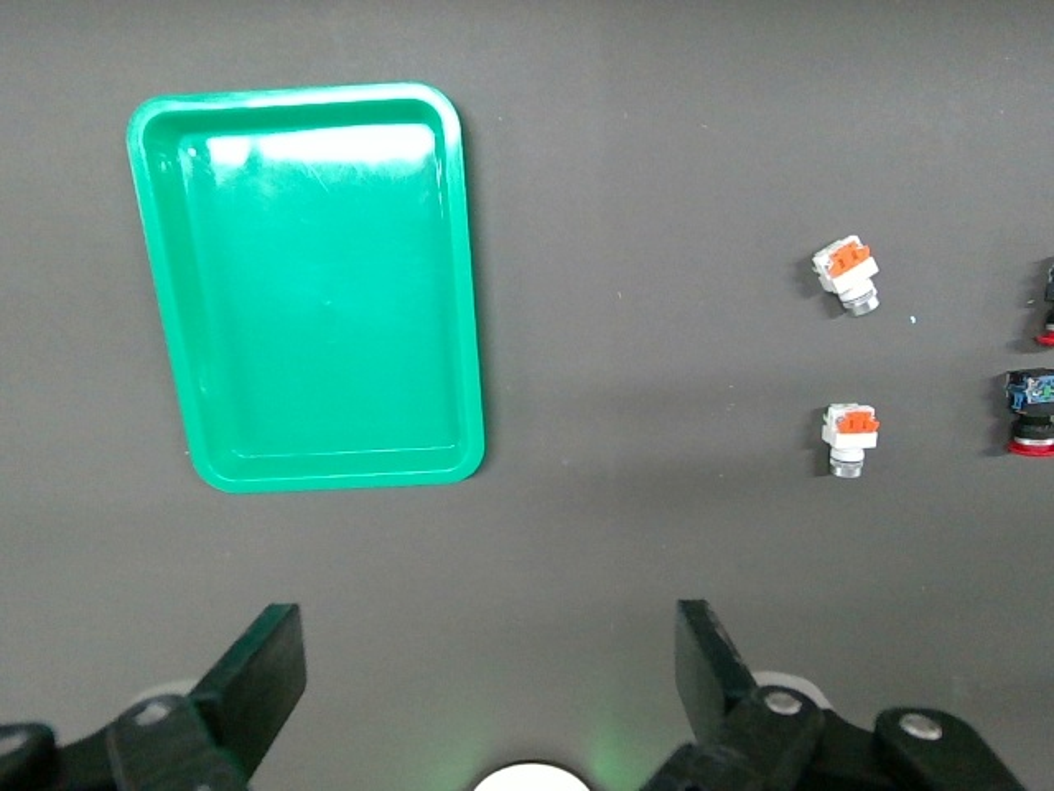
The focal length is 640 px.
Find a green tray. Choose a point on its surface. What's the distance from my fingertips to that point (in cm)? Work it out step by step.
Where the fingertips would meet: at (491, 644), depth ≈ 16.4 cm
Green tray: at (305, 215), depth ≈ 53.9 cm
Ahead = object depth - fingertip depth = 53.9 - 16.4 = 37.5 cm
Right of the fingertips ≈ -18.2 cm
Down from the fingertips ≈ -22.1 cm
Total distance = √(ahead² + right² + down²) = √(37.5² + (-18.2)² + (-22.1)²) = 47.2 cm
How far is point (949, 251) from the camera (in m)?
0.549
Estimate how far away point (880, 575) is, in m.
0.632
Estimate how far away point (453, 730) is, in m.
0.682
